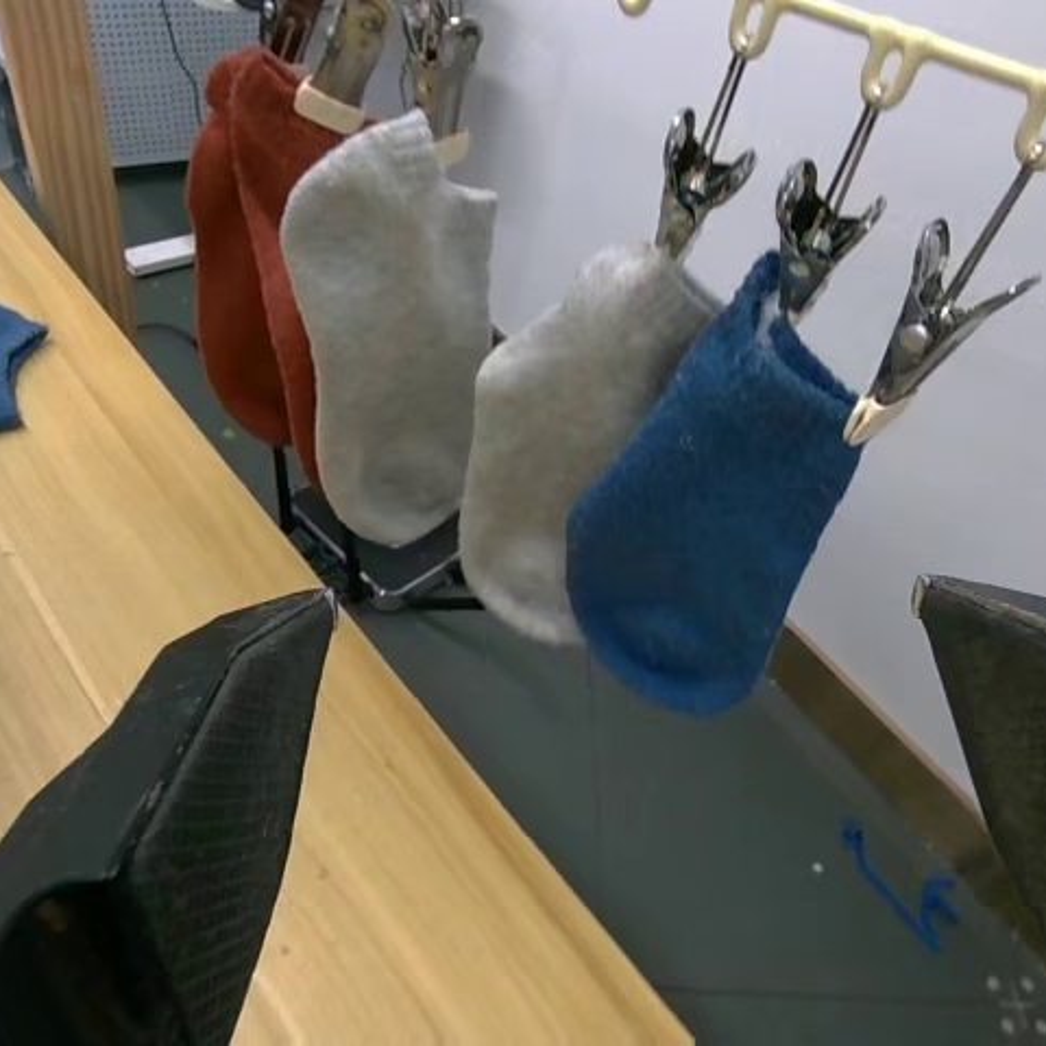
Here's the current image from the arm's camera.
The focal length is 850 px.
- Which way does the silver clip travel if it's shoved outward, away from the photo's middle, left or right?
= right
- Of two statements, 'the silver clip is left of the centre' and 'the silver clip is right of the centre', which is false, the second or the first?
= the first
- In the camera image, the light grey sock at pixel (388, 240) is present on which side of the blue sock at pixel (694, 539): right or left?
= left
- Approaching the blue sock at pixel (694, 539) to sweep it apart from the light grey sock at pixel (388, 240): come at it from the left or right, in camera terms?
= left
